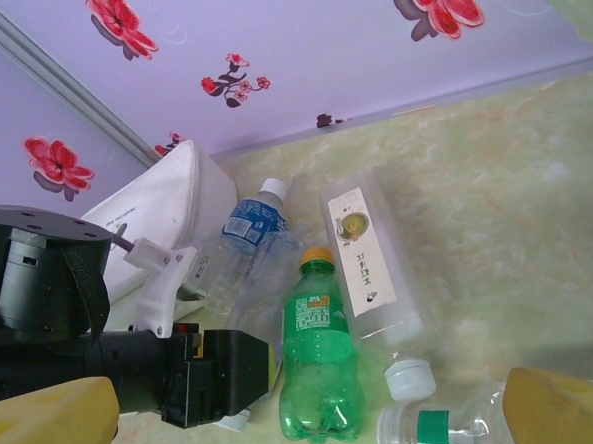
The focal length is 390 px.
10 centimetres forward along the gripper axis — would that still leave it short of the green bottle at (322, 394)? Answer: yes
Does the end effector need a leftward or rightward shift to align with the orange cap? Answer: right
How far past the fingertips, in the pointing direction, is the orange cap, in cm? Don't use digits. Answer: twenty-five centimetres
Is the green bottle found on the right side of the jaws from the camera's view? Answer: yes
